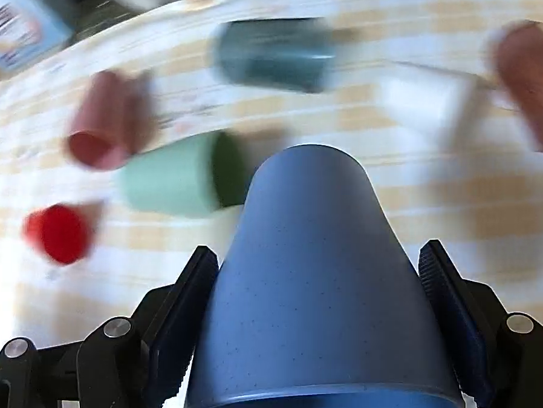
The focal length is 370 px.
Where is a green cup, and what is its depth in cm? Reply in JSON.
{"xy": [199, 175], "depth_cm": 26.3}
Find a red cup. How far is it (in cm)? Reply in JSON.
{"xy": [57, 230], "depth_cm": 31.9}
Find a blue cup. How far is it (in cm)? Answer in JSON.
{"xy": [320, 358], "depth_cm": 6.5}
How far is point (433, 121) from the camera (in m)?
0.262
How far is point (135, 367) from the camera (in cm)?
6.4
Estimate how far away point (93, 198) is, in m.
0.373
